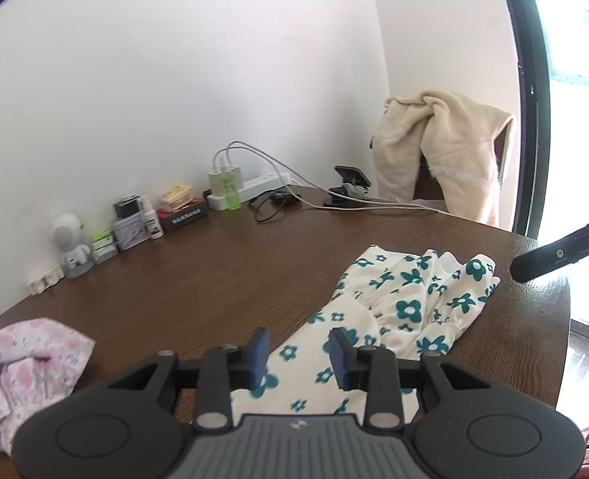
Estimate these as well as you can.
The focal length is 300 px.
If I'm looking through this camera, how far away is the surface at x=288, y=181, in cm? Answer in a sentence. The surface at x=288, y=181 sits about 79.6 cm away.
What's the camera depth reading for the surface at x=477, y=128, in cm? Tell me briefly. Looks like 65.5 cm.
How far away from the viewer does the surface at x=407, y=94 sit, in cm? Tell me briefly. Close to 111.9 cm.
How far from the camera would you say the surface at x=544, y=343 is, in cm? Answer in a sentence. It's roughly 19.5 cm from the lens.
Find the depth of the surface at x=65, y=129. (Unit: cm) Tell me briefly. Looks like 47.2 cm.
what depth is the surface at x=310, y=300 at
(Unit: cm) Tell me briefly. Roughly 32.5 cm from the viewpoint.
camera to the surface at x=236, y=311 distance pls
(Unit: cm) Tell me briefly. Looks like 32.7 cm.
